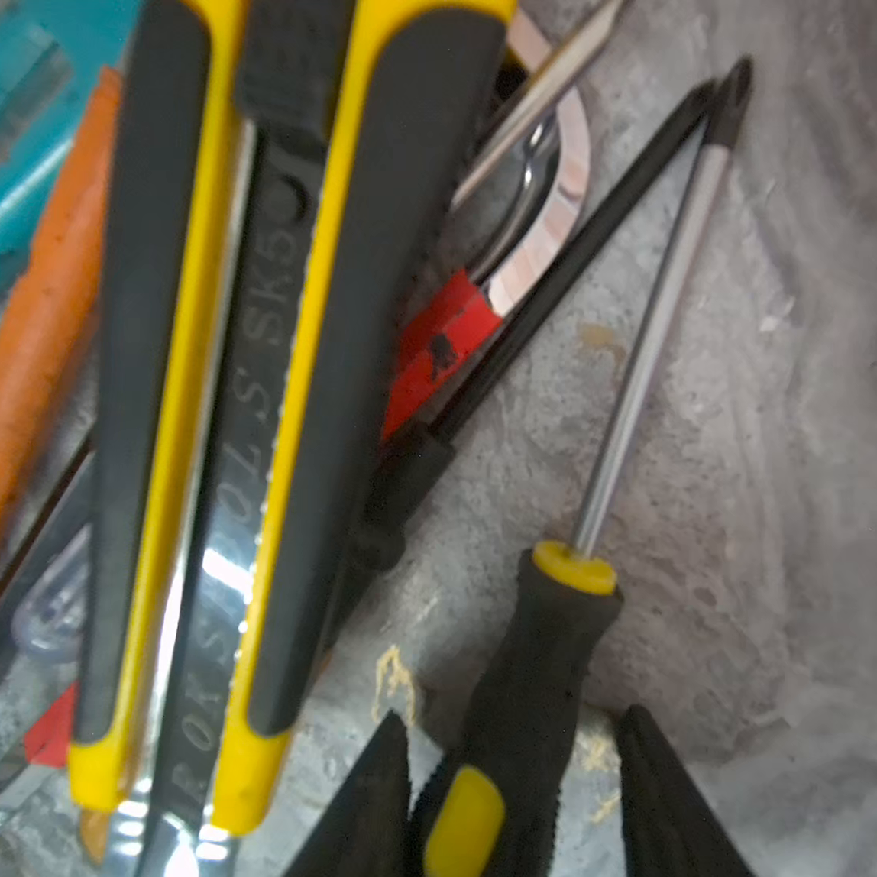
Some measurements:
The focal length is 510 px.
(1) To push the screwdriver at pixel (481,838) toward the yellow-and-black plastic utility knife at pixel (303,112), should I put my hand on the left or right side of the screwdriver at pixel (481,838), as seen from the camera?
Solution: right
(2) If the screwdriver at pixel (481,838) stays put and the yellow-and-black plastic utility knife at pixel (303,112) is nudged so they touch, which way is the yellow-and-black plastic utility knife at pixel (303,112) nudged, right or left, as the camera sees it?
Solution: right
